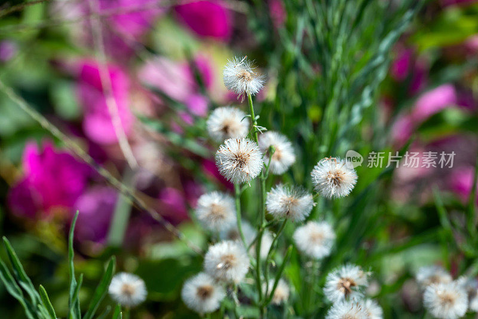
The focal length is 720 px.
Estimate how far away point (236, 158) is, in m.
0.220
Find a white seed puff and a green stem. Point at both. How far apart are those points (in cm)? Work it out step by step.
White seed puff: pixel (239, 160), depth ≈ 21.9 cm
Green stem: pixel (239, 213), depth ≈ 24.9 cm
Difference across the image ≈ 1.8 cm
Depth difference = 24.9 - 21.9 = 3.0 cm
Total distance = √(difference across the image² + depth difference²) = √(1.8² + 3.0²) = 3.5 cm
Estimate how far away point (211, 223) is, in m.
0.258
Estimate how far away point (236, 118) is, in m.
0.248
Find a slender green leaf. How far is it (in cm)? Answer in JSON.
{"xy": [47, 302], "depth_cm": 23.6}
